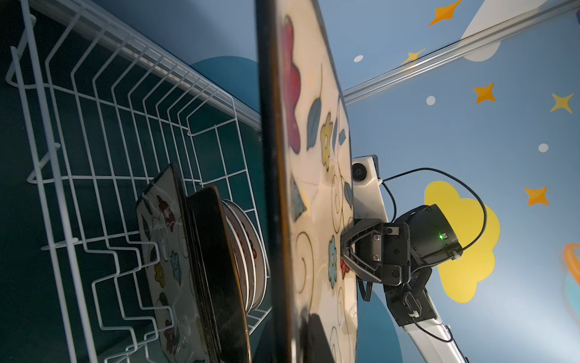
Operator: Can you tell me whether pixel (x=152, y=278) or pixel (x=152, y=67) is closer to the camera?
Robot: Pixel (x=152, y=278)
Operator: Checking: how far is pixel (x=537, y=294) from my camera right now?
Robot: About 61.3 centimeters
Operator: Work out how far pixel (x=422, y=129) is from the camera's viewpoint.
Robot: About 72.9 centimeters
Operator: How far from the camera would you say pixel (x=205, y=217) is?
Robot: About 23.0 centimeters
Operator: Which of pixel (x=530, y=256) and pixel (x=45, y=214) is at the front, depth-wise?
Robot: Pixel (x=45, y=214)
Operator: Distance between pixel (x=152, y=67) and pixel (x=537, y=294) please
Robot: About 107.5 centimeters
